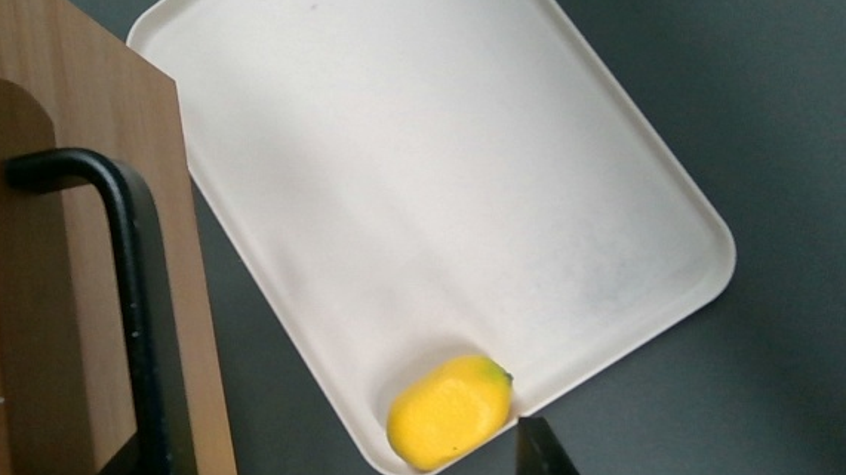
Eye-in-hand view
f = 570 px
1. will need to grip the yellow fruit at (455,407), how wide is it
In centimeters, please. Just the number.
4.7
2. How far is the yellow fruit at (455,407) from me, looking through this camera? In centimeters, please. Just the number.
32.9
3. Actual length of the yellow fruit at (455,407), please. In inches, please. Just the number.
3.2
